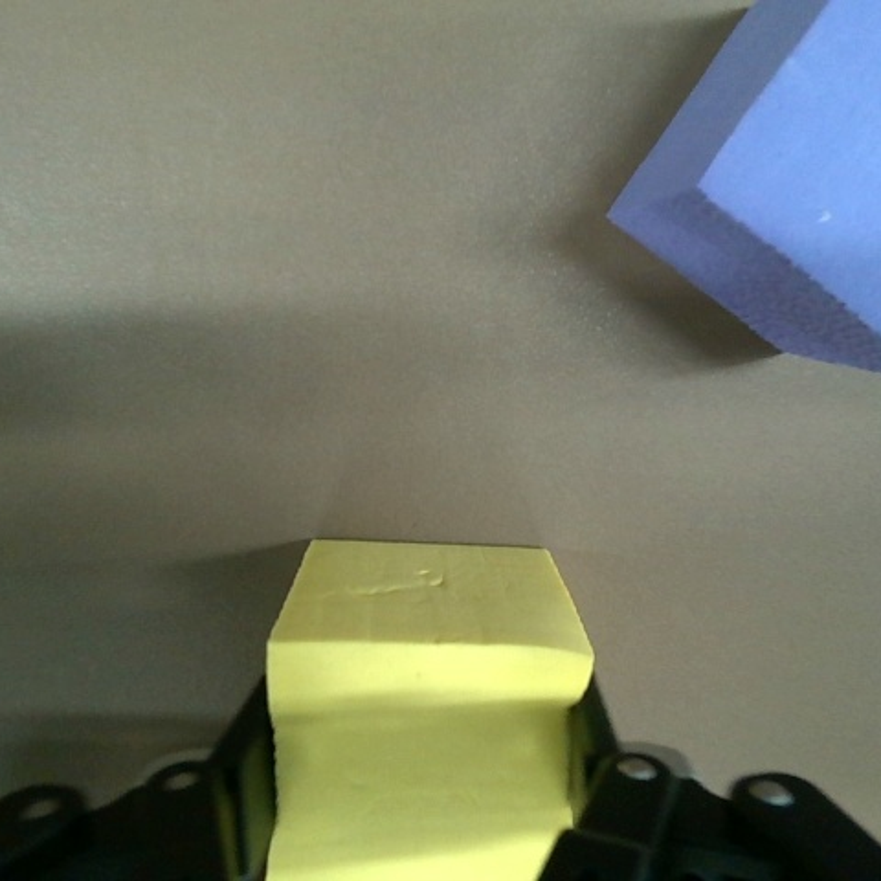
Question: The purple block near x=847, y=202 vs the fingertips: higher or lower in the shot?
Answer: higher

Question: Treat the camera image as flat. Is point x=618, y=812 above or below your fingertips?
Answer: below

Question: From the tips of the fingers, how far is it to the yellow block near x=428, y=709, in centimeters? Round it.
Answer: 3 centimeters

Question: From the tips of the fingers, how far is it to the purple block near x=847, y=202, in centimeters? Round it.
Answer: 13 centimeters

